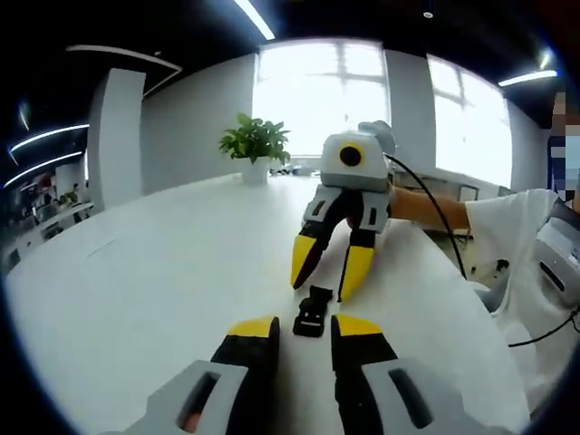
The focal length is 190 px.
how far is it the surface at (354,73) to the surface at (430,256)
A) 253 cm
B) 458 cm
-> A
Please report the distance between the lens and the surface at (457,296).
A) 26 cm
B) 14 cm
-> B
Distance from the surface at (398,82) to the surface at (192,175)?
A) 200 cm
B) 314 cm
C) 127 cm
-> B
